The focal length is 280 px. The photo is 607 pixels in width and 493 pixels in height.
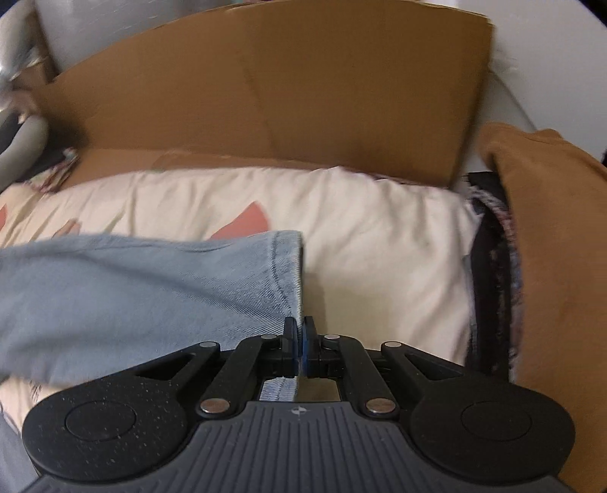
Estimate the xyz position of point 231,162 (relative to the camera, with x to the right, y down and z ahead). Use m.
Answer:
(-0.096, -0.134, 0.387)

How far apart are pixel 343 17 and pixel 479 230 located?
228mm

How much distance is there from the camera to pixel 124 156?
0.47 meters

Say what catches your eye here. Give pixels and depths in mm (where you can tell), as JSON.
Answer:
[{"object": "bedsheet", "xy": [379, 235], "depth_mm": 252}, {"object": "pant leg", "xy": [281, 277]}, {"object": "brown cloth", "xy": [550, 228]}]

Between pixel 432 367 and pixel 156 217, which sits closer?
pixel 432 367

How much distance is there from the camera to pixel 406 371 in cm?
7.0

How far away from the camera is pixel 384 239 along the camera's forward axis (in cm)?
24.9

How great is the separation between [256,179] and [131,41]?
1.012ft

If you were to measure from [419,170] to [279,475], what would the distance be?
32.6 centimetres

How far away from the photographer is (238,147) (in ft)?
1.25

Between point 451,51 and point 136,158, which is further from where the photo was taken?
point 136,158

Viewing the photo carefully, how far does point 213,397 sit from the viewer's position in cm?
5.9

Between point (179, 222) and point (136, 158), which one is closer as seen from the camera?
point (179, 222)

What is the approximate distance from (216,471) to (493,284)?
0.22 metres

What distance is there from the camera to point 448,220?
0.25m

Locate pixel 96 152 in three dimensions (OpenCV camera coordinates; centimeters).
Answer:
(-47.8, -24.3, 50.7)

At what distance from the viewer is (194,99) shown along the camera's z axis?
13.26 inches

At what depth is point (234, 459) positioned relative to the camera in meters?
0.04
